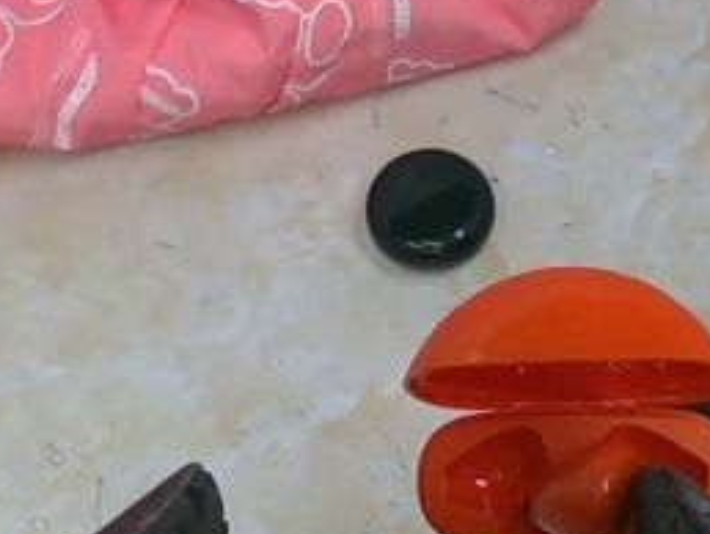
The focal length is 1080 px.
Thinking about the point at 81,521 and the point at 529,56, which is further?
the point at 529,56

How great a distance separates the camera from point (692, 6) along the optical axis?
1.512 ft

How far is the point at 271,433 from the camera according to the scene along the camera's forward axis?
1.270ft

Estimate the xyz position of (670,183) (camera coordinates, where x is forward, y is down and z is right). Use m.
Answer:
(0.422, -0.033, 0.125)

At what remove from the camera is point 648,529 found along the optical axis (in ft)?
0.439

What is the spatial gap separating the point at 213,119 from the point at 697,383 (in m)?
0.305

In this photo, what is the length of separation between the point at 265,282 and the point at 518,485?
0.265 m

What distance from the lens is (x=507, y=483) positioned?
15.9 cm

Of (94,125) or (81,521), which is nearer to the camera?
(81,521)

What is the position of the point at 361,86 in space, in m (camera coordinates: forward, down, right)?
(0.435, -0.071, 0.003)

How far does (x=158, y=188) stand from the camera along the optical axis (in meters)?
0.439

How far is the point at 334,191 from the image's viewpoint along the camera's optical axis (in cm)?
43.2

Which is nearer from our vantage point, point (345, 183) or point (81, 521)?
point (81, 521)

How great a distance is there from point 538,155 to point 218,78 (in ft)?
0.420

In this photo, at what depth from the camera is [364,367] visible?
0.396 m

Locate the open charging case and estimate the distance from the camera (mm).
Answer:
[571,417], 156 mm

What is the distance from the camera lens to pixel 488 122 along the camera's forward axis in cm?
44.1

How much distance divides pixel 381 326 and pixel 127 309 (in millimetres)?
97
